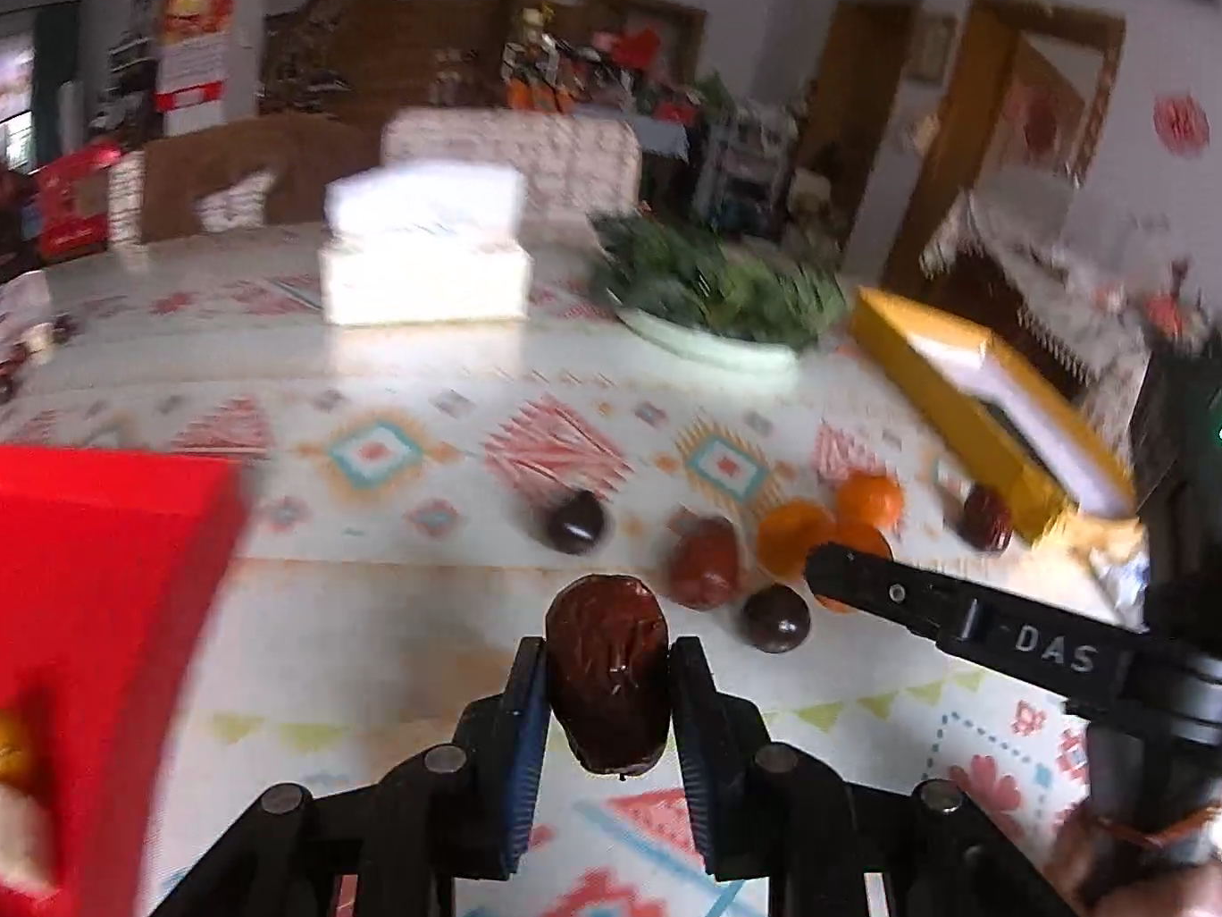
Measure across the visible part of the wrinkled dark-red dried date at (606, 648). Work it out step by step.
Real span: about 4.2 cm
Edges: (605, 574), (608, 775)
Apparent span = sqrt((608 - 605)^2 + (775 - 574)^2) = 201 px
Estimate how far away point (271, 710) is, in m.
0.15
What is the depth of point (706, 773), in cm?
7.5
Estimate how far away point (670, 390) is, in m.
0.34
